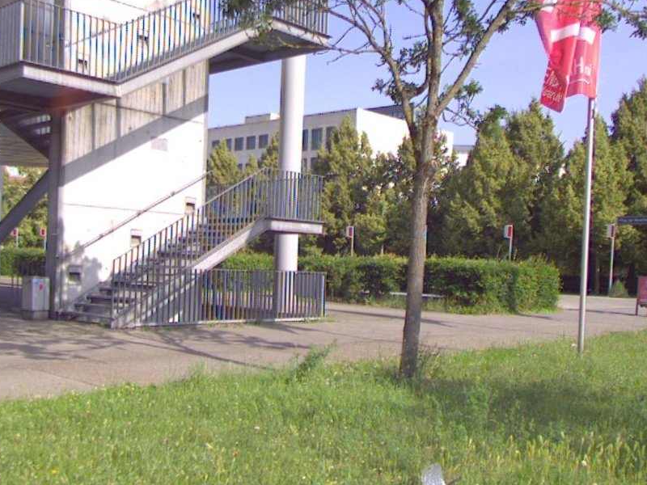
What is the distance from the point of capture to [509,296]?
80.6ft

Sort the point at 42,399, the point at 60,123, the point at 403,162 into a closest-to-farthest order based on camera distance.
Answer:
the point at 42,399 → the point at 60,123 → the point at 403,162

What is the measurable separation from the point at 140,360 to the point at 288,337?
4588 mm

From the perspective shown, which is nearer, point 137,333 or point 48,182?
point 137,333

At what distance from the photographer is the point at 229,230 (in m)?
17.8

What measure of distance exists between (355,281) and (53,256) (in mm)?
13284

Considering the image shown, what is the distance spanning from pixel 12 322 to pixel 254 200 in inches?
281

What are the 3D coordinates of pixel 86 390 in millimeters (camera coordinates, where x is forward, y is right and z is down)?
(7991, -2441, 1461)

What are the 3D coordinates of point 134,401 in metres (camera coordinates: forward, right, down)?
(7.11, -1.72, 1.39)

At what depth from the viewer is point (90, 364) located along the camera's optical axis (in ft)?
32.8

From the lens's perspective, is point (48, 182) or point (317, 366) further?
point (48, 182)

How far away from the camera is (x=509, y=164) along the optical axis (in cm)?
5465

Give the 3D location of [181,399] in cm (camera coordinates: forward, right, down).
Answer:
(721, -131, 139)

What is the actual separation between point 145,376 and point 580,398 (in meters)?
4.80

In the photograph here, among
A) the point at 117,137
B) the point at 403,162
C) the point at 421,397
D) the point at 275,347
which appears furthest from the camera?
the point at 403,162

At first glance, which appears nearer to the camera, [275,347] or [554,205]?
[275,347]

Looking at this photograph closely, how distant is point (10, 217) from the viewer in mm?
19380

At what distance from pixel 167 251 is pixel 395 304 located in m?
10.2

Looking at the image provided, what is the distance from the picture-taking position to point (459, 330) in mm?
18545

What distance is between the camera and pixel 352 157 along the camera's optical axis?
223 ft

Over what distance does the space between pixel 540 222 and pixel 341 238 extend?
16184mm

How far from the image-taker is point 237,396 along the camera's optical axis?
7.18 meters

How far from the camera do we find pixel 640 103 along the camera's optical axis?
5380 centimetres
